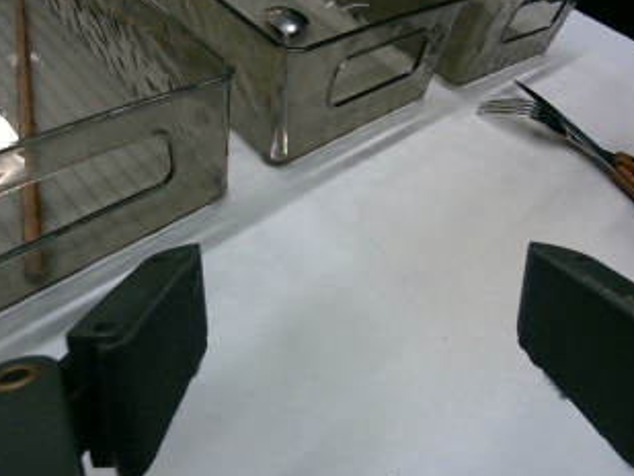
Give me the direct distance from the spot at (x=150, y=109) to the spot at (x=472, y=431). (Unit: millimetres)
approx 186 millimetres
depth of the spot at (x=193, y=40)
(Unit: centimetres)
The spot at (x=193, y=40) sits about 20.0 centimetres away.
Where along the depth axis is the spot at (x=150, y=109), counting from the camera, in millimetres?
Around 169 millimetres.
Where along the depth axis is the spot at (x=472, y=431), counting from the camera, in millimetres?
188 millimetres or so.
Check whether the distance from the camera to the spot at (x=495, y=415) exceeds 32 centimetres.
no
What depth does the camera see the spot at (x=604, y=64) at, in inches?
Approximately 16.8 inches.
